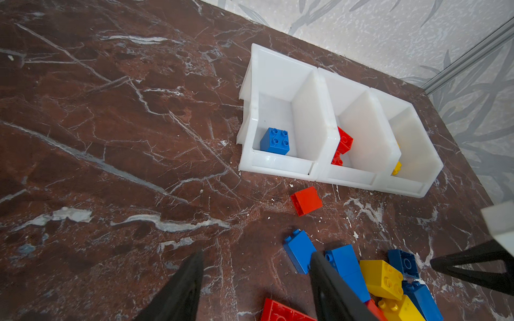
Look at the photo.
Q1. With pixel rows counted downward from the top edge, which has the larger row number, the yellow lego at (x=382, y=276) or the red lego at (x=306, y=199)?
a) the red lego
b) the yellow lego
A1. b) the yellow lego

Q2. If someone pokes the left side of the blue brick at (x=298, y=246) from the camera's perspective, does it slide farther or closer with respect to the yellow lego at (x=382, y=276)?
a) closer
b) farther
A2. a) closer

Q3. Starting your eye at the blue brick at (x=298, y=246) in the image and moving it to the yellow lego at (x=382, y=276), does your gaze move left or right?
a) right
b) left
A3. a) right

